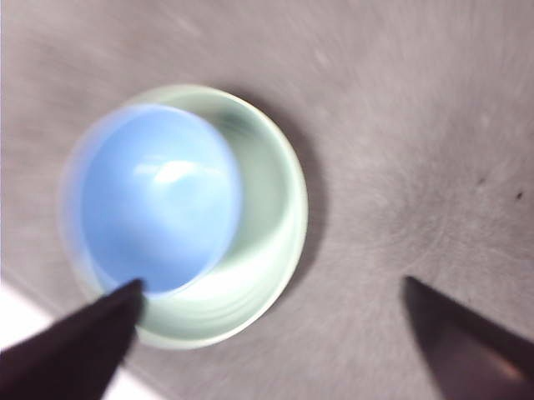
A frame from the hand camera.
[INFO] the bowl at (154, 201) left/right from fingers: Left 99 millimetres.
[INFO] end effector to the bowl at (154, 201) axial: 185 millimetres.
